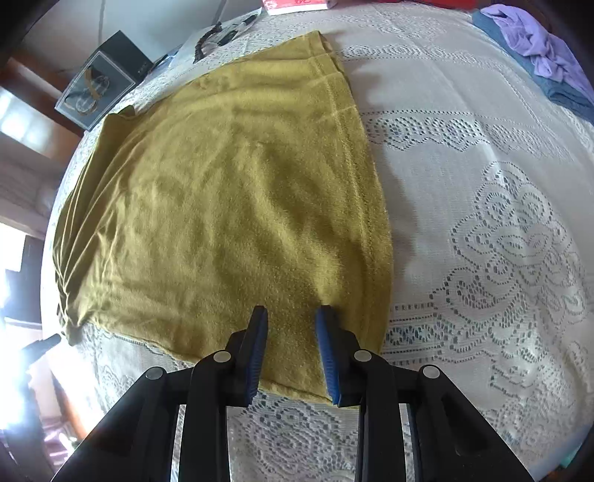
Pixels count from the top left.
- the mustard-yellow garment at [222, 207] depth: 16.0 centimetres
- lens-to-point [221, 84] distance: 21.1 centimetres
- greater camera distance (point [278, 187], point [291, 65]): Point [291, 65]
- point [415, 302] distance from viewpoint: 11.3 centimetres
